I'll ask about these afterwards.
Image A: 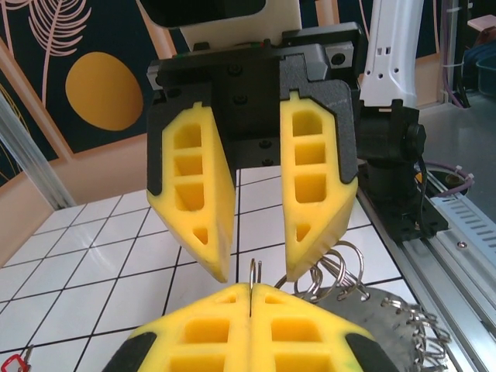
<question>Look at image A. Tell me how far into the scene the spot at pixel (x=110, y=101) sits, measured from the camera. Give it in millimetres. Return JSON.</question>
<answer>{"answer_mm": 720}</answer>
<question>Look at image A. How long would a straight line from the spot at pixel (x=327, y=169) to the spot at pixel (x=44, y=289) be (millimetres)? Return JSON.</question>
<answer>{"answer_mm": 575}</answer>
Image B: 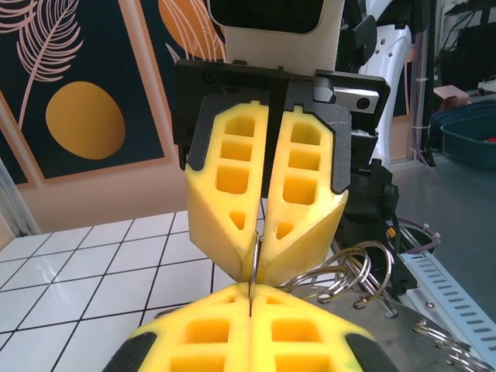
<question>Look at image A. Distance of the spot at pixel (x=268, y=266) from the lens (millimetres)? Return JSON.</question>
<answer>{"answer_mm": 419}</answer>
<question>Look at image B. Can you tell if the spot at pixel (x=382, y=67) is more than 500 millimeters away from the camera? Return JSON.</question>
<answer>{"answer": false}</answer>
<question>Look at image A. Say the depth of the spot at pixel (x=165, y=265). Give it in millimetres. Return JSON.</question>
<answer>{"answer_mm": 481}</answer>
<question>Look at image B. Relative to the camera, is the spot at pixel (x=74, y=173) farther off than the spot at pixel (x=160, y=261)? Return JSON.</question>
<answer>{"answer": true}</answer>
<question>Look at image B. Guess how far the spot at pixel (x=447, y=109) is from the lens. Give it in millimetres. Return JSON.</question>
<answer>{"answer_mm": 804}</answer>
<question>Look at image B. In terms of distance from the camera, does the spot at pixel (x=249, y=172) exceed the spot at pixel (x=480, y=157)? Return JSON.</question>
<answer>{"answer": false}</answer>
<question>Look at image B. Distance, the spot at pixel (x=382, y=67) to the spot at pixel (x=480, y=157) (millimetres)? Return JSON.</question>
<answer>{"answer_mm": 402}</answer>
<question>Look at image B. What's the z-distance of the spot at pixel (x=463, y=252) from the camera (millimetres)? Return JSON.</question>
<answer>{"answer_mm": 447}</answer>
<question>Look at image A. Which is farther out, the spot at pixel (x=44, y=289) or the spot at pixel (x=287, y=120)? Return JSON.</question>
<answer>{"answer": "spot at pixel (x=44, y=289)"}</answer>
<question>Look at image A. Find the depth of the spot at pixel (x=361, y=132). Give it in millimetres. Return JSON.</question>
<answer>{"answer_mm": 398}</answer>
